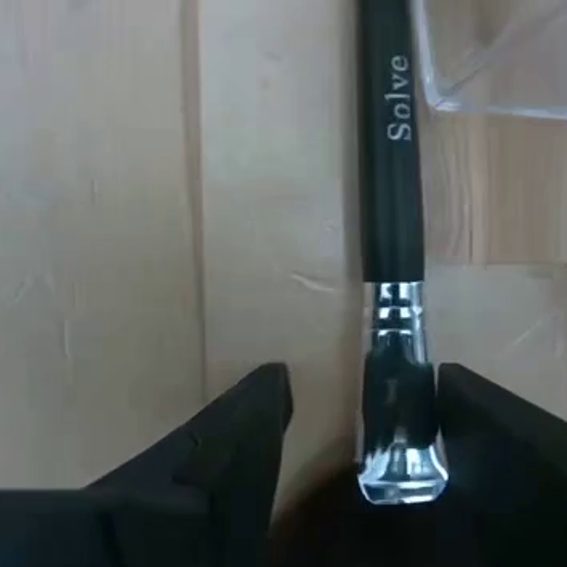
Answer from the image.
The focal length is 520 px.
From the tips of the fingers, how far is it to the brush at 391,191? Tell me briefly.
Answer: The brush at 391,191 is located 0.040 metres from the end effector's fingertips.
